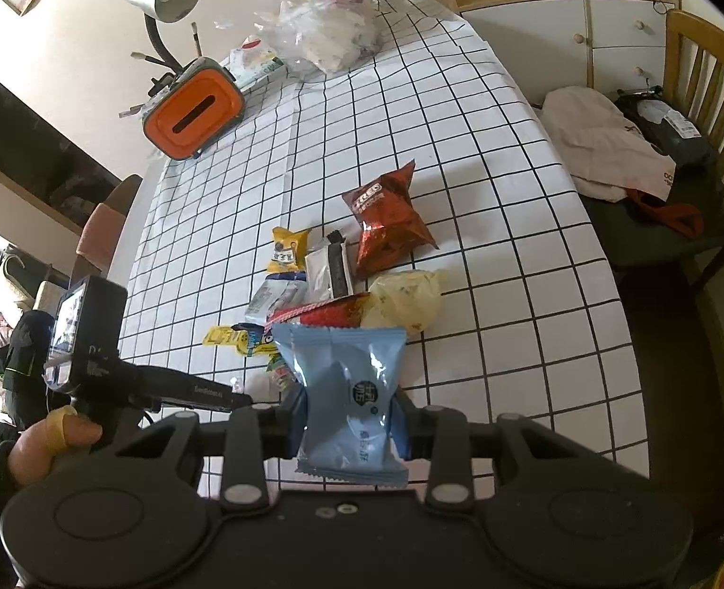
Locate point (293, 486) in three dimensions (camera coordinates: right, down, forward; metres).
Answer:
(-0.057, 0.162, 0.263)

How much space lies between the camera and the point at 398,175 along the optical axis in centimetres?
31.0

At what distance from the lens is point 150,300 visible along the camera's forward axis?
0.48m

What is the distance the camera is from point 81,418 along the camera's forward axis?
0.17m

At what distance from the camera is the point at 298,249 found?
0.36m

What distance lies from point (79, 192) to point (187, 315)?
3498 mm

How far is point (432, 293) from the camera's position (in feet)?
0.80

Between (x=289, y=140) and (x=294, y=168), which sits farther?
(x=289, y=140)

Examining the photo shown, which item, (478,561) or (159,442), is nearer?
(478,561)

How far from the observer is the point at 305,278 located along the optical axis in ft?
1.16

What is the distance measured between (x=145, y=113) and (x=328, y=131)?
15.10 inches

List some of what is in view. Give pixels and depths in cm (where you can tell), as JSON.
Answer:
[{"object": "orange box", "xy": [193, 112], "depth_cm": 53.7}, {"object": "light blue packet", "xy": [349, 391], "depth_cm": 12.7}, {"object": "wooden chair", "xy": [687, 107]}]

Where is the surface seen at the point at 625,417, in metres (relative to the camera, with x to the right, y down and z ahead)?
(0.199, 0.088, 0.196)

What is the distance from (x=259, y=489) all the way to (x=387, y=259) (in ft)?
0.92

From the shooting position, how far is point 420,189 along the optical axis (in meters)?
0.36

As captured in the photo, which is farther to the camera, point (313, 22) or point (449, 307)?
point (313, 22)

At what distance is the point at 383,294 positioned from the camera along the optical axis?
0.27m

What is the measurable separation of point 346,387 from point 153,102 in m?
0.68
